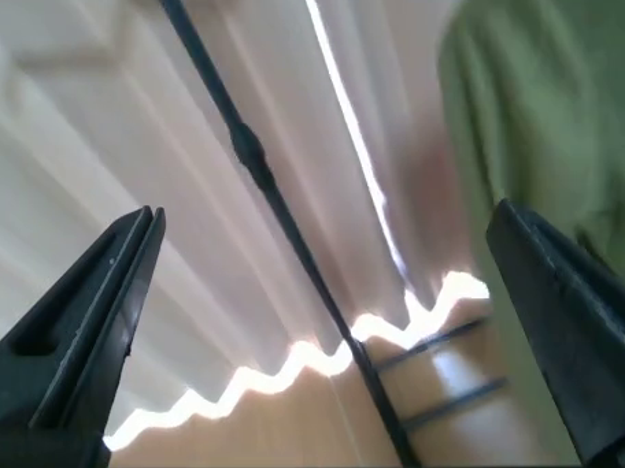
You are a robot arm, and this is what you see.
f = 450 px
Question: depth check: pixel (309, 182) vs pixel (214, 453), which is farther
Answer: That's pixel (214, 453).

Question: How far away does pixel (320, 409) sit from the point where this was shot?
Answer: Close to 1173 millimeters.

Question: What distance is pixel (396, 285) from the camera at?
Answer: Its depth is about 1155 millimeters.

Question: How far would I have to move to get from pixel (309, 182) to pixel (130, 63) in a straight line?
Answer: It's about 392 millimeters.

